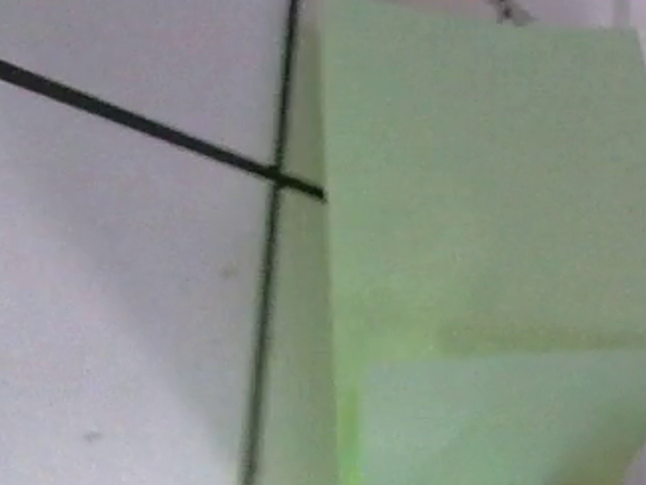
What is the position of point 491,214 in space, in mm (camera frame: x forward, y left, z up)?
(229, -49, 8)

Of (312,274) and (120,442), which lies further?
(312,274)

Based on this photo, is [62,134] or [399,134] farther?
[399,134]

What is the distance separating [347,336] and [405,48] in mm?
93

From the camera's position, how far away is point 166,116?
19.0 cm

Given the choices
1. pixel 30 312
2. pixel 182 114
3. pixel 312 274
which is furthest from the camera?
pixel 312 274

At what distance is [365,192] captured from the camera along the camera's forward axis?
22.3cm

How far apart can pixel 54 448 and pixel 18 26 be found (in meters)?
0.08

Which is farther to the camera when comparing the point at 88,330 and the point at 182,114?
the point at 182,114

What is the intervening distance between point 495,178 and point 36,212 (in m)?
0.13

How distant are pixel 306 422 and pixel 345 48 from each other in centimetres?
10.7

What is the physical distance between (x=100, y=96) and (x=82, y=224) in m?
0.03

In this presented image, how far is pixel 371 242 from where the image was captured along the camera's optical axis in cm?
21.9

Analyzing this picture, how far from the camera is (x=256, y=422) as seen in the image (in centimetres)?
19.5

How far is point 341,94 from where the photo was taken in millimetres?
229

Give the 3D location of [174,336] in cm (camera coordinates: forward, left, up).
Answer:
(18.3, 3.3, -2.1)

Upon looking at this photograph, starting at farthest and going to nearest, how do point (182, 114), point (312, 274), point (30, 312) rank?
point (312, 274) > point (182, 114) > point (30, 312)

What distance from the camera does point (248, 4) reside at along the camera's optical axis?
21.2 cm

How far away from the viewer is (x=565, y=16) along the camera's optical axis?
0.34m

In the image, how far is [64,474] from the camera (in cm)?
16.1

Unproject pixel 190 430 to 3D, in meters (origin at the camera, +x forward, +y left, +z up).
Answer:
(0.182, 0.030, -0.043)

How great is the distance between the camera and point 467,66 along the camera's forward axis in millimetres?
250

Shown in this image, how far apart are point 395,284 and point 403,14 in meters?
0.09
